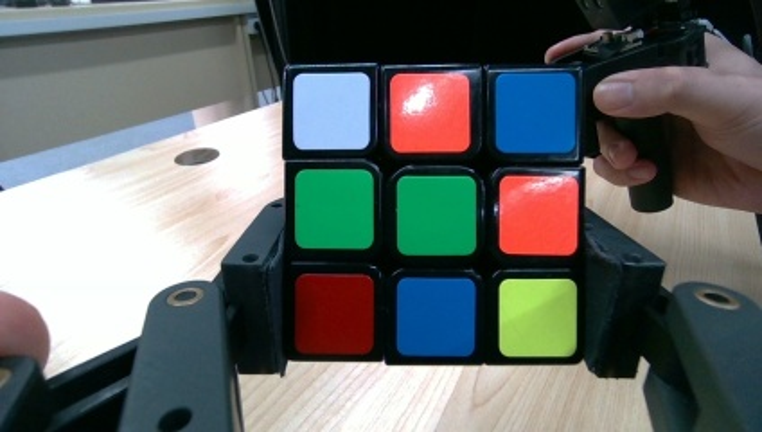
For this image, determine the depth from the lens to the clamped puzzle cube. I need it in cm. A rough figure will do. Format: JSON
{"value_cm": 8}
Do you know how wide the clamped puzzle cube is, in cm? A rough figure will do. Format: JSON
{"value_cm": 6}
